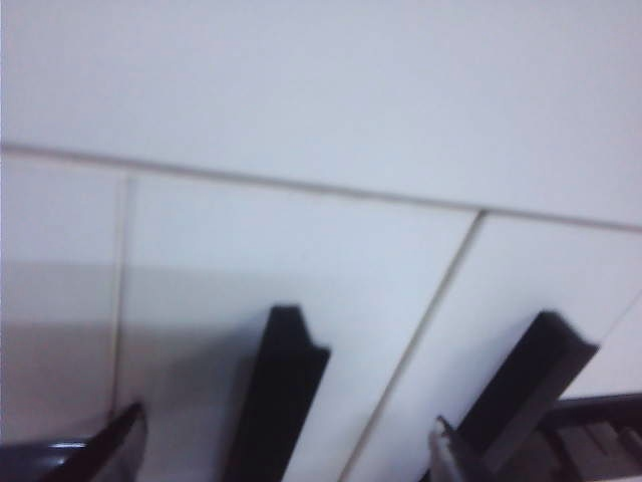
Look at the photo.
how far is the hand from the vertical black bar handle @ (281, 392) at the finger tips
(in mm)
8 mm
